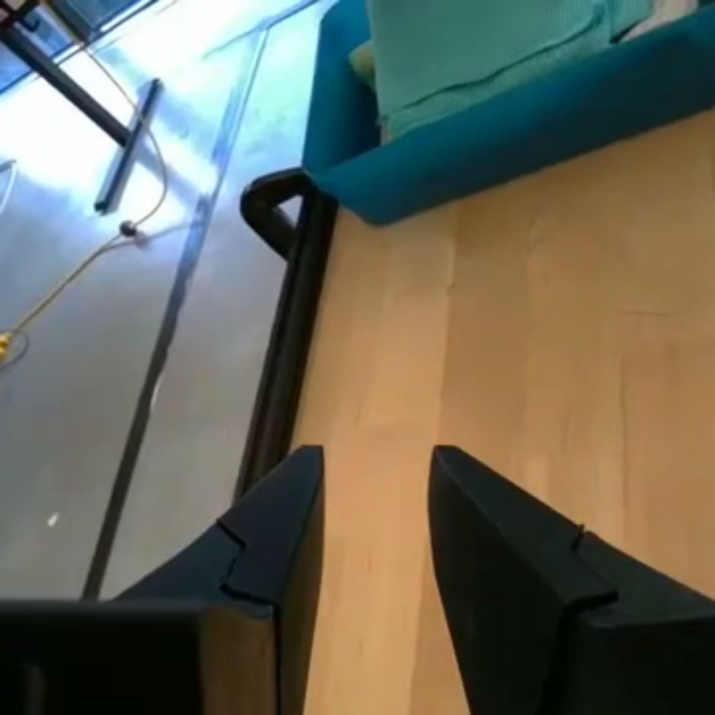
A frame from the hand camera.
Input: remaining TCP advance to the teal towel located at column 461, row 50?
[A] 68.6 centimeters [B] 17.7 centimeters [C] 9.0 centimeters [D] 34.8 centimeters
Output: [D]
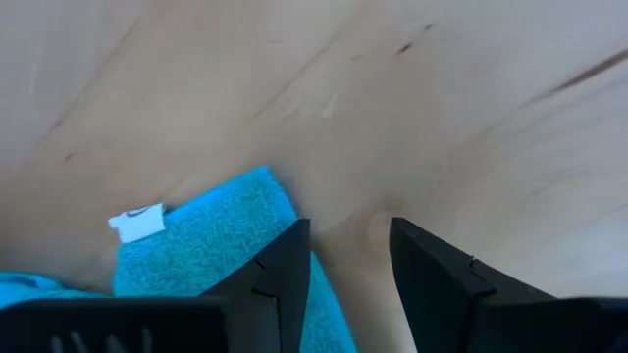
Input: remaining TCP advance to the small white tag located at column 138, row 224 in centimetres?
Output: 1.2 centimeters
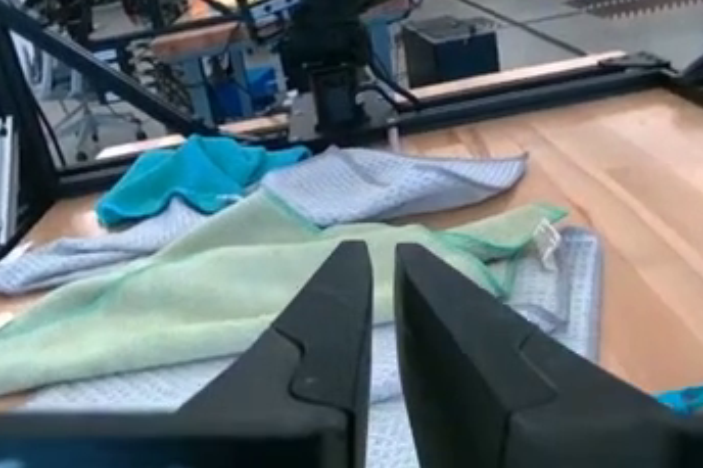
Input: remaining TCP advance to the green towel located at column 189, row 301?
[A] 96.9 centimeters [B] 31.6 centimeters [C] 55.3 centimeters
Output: [B]
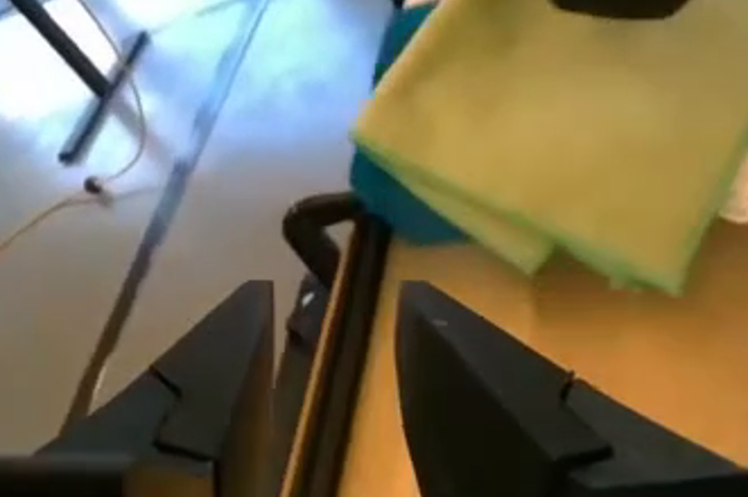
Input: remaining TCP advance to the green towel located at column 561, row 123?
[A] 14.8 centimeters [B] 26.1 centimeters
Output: [B]
